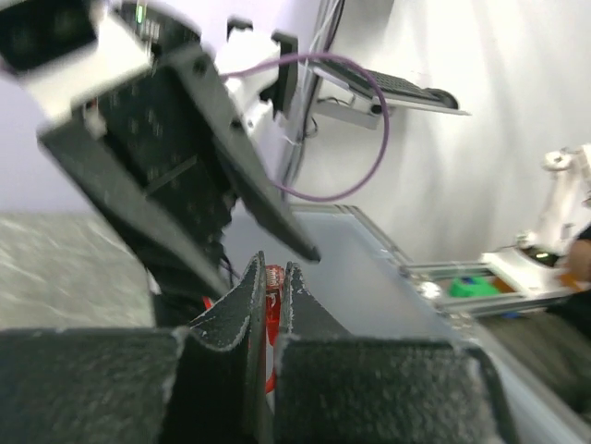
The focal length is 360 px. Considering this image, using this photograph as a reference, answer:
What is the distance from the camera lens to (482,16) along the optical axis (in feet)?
3.12

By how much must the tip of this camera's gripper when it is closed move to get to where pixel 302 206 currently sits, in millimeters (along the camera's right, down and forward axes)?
(28, -65, 818)

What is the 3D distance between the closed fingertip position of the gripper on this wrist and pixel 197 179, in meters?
0.09

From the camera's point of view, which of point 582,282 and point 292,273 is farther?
point 582,282

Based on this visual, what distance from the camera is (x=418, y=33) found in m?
0.90

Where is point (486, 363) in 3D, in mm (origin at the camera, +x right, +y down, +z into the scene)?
(17, 13, 32)

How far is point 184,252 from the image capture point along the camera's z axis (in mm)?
161

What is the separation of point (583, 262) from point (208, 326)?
103.0 cm

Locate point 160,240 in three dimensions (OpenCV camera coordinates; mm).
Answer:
(-60, 7, 161)

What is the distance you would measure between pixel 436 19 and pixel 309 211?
58.0 centimetres

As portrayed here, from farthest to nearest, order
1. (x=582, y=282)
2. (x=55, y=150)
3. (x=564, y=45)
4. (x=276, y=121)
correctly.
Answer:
1. (x=564, y=45)
2. (x=582, y=282)
3. (x=276, y=121)
4. (x=55, y=150)

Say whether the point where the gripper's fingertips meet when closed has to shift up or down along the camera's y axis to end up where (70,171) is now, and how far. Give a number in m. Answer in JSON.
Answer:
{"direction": "up", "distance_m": 0.040}

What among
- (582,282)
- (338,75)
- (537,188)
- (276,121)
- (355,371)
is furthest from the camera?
(537,188)

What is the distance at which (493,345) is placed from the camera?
66.9cm

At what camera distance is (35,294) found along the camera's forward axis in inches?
18.96

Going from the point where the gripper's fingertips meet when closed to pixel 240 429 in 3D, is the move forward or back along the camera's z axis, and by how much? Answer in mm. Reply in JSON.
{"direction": "back", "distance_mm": 81}

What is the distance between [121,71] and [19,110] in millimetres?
544

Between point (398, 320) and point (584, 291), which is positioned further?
point (584, 291)

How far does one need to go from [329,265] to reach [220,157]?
588 millimetres

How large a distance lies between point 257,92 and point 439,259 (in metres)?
1.25

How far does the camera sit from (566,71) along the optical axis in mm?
1178

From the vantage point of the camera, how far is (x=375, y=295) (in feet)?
2.32

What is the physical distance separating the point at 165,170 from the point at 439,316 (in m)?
0.65

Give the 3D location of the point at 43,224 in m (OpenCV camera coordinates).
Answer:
(-0.429, 0.000, 0.613)

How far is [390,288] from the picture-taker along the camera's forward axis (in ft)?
2.44

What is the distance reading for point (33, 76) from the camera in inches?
6.29

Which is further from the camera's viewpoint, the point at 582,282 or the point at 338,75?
the point at 582,282
